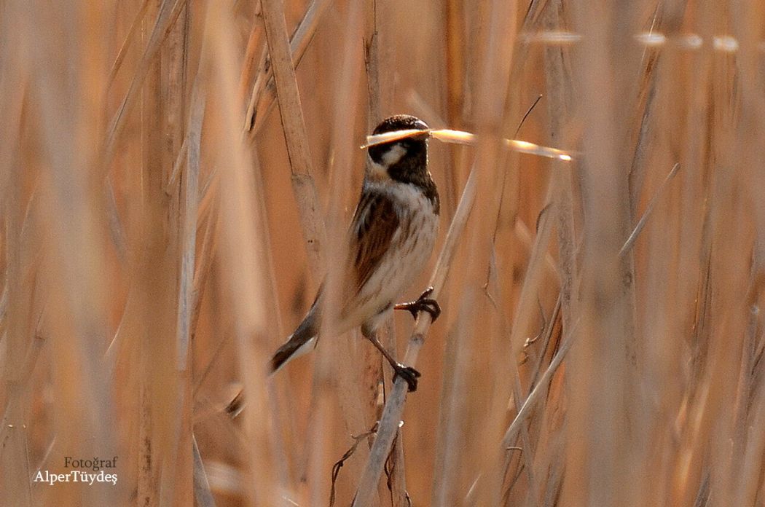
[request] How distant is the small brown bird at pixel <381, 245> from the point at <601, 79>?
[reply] approx. 231 mm
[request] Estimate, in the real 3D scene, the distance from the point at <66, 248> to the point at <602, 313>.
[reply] approx. 148 mm
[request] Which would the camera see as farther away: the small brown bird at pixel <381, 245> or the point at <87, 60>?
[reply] the small brown bird at pixel <381, 245>
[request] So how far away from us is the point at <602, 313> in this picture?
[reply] approx. 381 mm
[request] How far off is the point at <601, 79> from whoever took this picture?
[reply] approx. 376 mm
